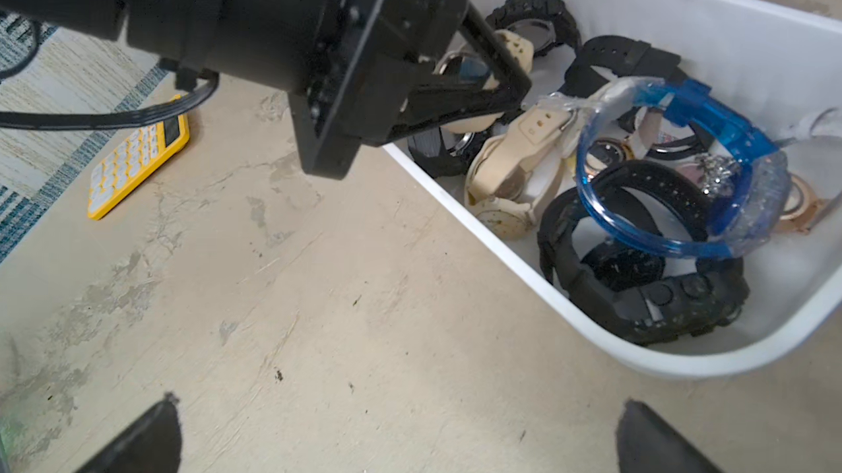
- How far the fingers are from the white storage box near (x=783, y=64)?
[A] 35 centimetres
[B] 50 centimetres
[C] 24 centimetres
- [C] 24 centimetres
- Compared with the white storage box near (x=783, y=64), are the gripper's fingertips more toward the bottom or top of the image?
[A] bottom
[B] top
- [A] bottom
